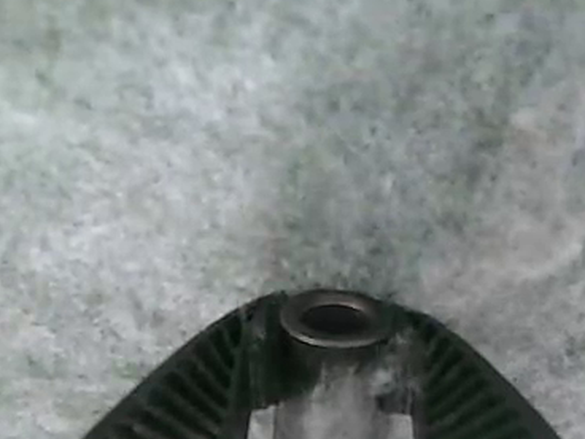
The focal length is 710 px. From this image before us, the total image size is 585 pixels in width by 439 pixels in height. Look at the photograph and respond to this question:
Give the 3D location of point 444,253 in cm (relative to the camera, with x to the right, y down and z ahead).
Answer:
(2.5, 0.6, 11.6)

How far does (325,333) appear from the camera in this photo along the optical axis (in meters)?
0.108

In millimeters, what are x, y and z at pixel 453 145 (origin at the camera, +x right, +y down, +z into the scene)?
(25, -11, 108)

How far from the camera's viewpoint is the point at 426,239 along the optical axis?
0.378 feet

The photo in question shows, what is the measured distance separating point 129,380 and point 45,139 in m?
0.046

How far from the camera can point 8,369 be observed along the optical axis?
13.7 cm

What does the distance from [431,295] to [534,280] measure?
17 millimetres

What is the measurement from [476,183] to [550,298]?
0.025 m

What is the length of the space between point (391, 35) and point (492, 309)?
1.93 inches

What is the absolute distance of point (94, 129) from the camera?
11.6 centimetres

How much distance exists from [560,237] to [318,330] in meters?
0.042

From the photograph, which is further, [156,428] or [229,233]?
[229,233]

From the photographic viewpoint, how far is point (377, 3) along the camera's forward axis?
0.333ft

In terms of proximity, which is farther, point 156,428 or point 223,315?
point 223,315

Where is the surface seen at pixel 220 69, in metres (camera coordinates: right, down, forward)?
(-0.011, -0.023, 0.109)

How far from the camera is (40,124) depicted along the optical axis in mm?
117

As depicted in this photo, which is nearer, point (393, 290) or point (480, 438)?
point (480, 438)

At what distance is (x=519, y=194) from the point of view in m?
0.110

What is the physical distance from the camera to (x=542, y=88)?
102mm

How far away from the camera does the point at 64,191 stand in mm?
121

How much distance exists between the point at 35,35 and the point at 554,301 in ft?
0.299
